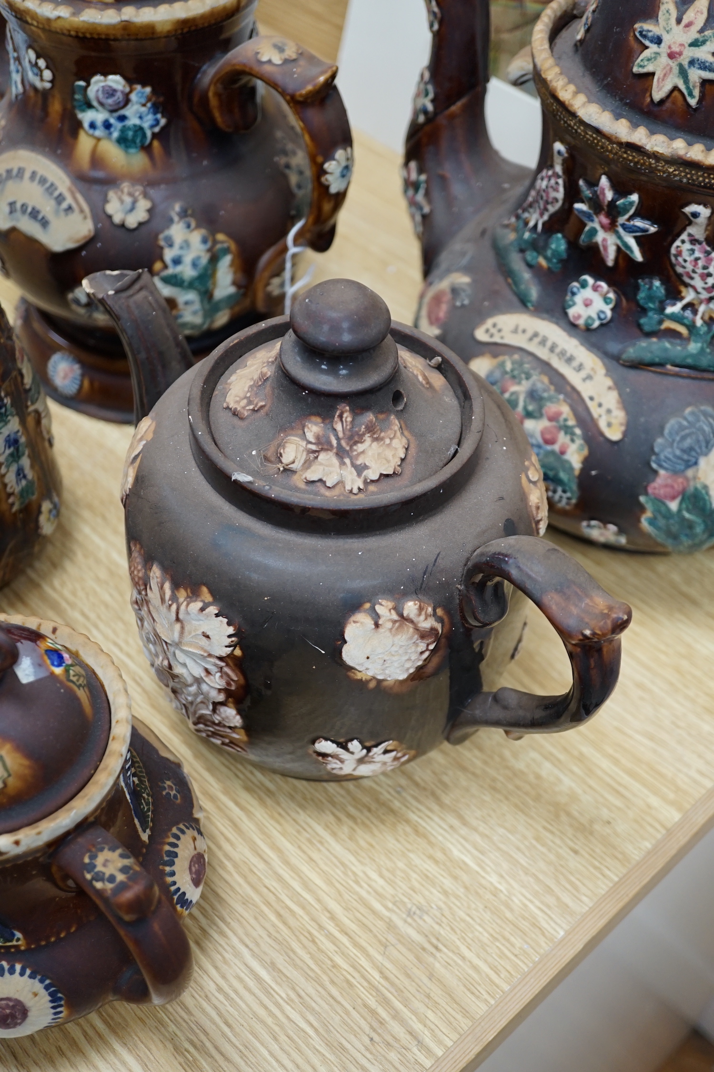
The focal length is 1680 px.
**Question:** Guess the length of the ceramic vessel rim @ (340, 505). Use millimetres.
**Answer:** 108 mm.

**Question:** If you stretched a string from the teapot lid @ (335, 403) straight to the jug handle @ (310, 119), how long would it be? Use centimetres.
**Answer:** 18.0 cm.

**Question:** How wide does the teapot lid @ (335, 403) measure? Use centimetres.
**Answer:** 10.6 cm.

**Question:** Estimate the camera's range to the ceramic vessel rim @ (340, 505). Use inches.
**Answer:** 23.2 in.

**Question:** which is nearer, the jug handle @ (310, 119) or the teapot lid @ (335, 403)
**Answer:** The teapot lid.

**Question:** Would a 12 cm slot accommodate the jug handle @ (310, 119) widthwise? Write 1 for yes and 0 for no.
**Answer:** 1

